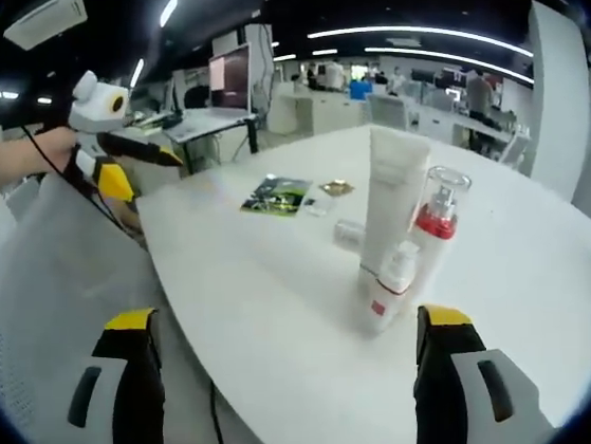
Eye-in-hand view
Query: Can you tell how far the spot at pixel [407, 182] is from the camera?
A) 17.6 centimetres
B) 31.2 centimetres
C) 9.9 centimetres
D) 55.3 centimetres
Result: A) 17.6 centimetres
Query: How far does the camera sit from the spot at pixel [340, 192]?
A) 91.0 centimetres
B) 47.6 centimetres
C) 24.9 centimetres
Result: B) 47.6 centimetres
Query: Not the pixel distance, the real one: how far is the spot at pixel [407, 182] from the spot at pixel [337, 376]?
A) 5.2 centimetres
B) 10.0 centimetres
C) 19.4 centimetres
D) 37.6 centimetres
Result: C) 19.4 centimetres
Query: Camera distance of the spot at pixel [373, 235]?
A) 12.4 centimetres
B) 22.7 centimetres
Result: B) 22.7 centimetres
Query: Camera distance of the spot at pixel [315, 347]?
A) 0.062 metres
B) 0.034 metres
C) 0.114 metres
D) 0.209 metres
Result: D) 0.209 metres
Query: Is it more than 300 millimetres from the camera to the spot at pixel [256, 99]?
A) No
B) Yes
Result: B) Yes
